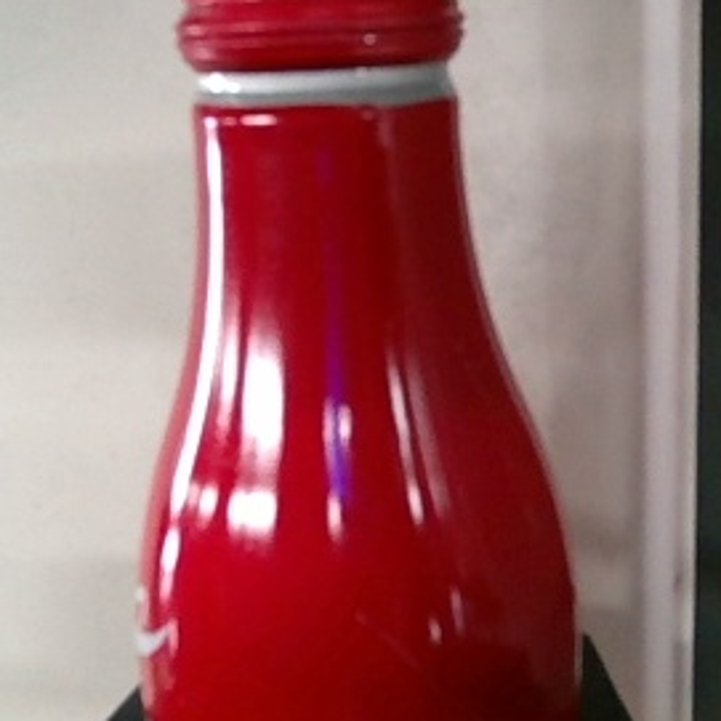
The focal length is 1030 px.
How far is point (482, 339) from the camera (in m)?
0.117
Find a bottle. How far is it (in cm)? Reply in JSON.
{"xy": [357, 639], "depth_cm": 11.1}
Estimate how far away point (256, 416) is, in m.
0.112
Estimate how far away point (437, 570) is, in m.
0.112
